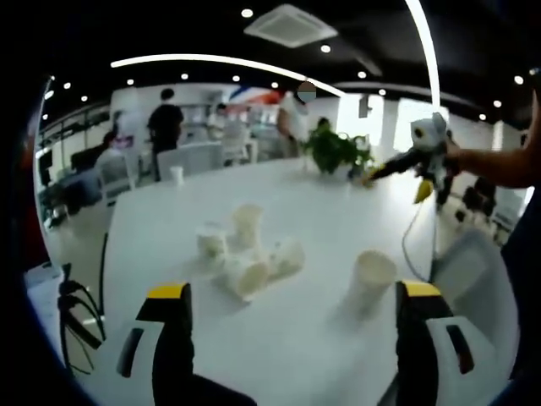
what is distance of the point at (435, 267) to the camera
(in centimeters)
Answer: I'd say 33.6 cm.
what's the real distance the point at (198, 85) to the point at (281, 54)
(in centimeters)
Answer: 238.0 cm or so.
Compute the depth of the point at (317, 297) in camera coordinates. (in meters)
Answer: It's 0.290 m away.
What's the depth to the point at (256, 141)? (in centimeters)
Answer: Around 281.0 cm.
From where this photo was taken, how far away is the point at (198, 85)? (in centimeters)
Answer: I'd say 356.1 cm.
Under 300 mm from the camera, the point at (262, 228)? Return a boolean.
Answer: False
